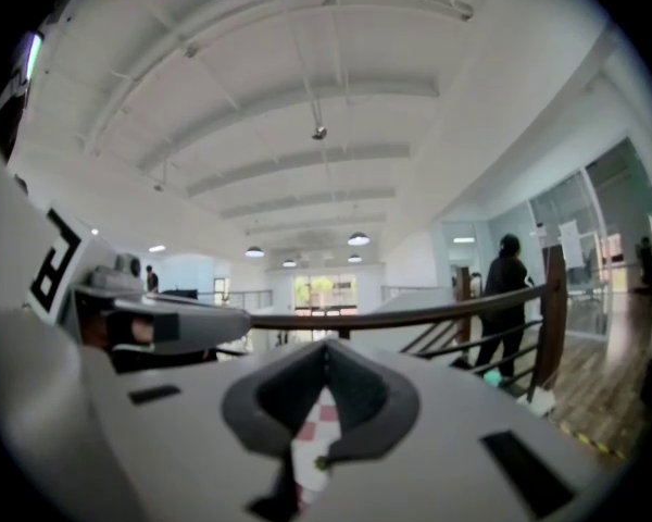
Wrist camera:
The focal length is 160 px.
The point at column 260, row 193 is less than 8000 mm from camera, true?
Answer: Yes.
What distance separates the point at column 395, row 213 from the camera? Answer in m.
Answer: 4.605 m.
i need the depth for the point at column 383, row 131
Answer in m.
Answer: 2.378 m.
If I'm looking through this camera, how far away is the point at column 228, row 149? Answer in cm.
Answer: 255.1 cm.
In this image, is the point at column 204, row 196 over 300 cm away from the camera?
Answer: Yes.
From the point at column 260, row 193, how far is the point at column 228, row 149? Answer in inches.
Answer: 64.5 in.
